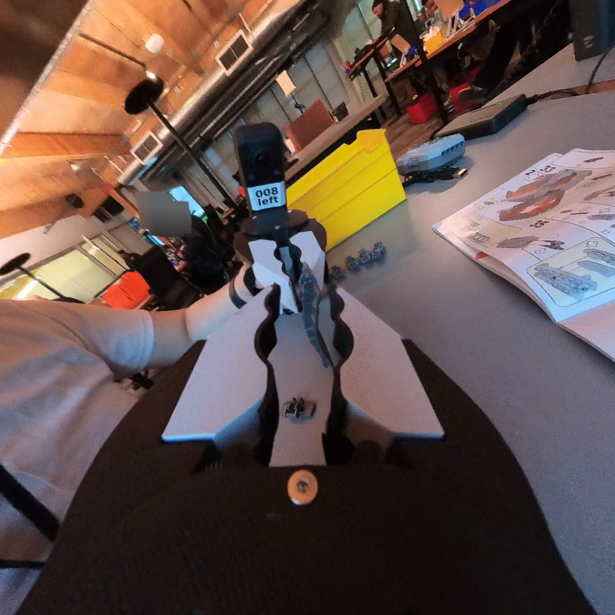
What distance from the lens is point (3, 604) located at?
0.198 meters

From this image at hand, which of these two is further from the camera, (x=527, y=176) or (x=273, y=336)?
(x=527, y=176)

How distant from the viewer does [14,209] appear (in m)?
4.598

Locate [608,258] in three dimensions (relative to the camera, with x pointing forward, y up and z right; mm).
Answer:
(140, 27, 163)

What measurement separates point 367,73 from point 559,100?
6.095 m

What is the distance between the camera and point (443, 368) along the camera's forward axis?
17.2cm

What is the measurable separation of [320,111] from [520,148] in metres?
2.629

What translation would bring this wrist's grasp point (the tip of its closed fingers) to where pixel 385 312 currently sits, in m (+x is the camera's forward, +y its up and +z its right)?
(0.094, -0.018, 0.076)

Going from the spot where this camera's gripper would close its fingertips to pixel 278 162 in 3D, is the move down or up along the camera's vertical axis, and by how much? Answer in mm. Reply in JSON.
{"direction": "up", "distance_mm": 128}

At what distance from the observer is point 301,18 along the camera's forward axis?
491.7 cm

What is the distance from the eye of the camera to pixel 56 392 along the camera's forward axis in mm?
301

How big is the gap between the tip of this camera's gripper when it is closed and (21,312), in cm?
40.1

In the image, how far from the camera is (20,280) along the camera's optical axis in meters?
4.503

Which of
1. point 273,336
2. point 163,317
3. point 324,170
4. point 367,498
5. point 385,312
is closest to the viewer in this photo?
point 367,498

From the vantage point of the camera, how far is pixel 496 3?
1767 millimetres

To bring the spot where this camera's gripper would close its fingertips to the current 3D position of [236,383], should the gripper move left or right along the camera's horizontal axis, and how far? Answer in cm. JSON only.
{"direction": "left", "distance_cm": 1.9}

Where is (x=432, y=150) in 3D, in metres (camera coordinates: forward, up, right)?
(0.368, 0.224, 0.179)

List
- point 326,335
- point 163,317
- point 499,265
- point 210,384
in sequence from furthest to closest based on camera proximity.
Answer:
1. point 163,317
2. point 326,335
3. point 499,265
4. point 210,384

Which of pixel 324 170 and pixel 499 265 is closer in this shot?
pixel 499 265

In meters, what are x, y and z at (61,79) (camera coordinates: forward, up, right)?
(3.405, 3.012, -3.244)

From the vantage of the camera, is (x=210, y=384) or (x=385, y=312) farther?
(x=385, y=312)

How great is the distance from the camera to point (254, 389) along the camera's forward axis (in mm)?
75

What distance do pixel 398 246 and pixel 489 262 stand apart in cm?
12.7

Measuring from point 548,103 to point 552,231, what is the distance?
0.319 metres

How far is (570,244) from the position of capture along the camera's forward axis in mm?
154

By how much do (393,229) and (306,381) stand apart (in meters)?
0.241
